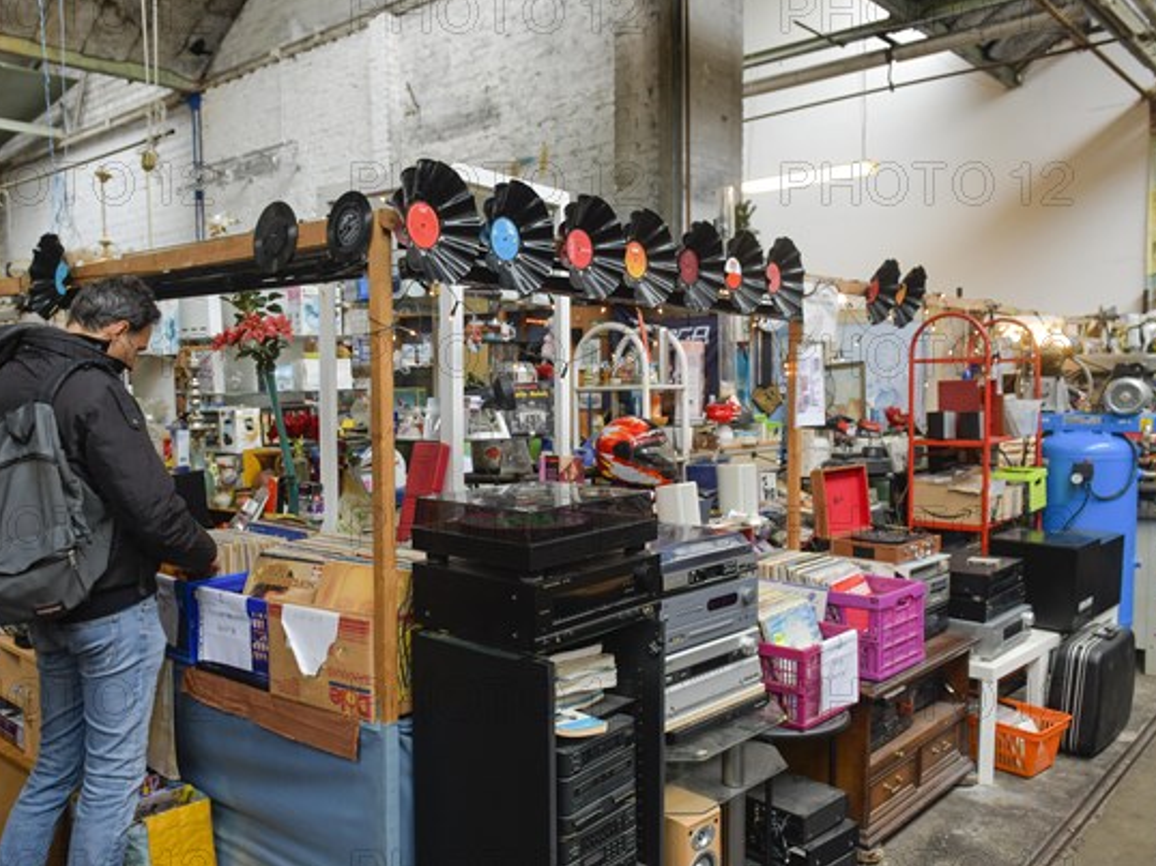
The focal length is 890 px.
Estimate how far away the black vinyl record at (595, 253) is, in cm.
238.3
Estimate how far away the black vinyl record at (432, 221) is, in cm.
194.5
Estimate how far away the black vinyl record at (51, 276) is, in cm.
297.1
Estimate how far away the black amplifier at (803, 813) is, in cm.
260.7
